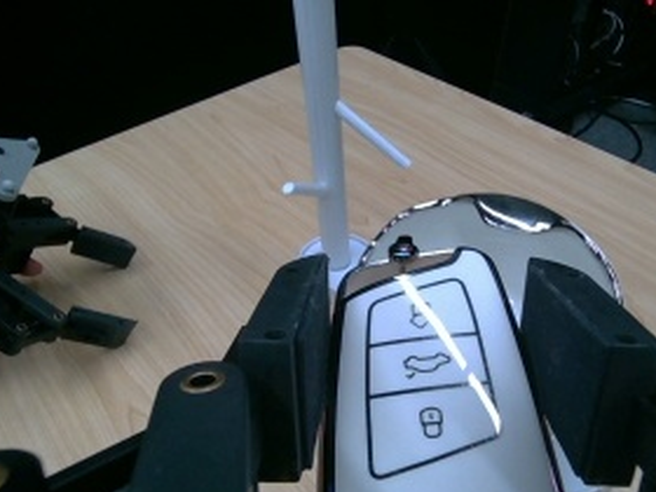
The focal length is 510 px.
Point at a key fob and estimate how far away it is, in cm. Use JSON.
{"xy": [439, 488], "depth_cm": 8.3}
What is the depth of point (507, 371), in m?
0.095
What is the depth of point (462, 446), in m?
0.086
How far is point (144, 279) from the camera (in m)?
0.383
